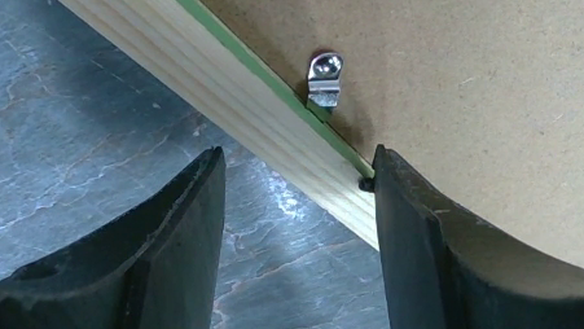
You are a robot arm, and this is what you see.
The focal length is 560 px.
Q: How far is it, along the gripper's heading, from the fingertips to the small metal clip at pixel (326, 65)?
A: 0.3 in or so.
